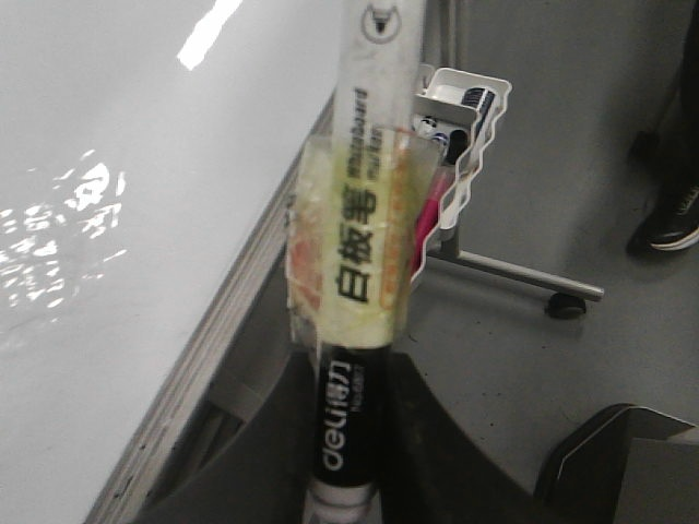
Q: depth from camera for pixel column 438, row 347
A: 1.141 m
Q: Can you measure pixel column 644, row 144 to pixel column 438, row 347?
A: 0.705 m
Q: Estimate the distance between the camera and pixel column 644, row 144.
A: 1.295 m
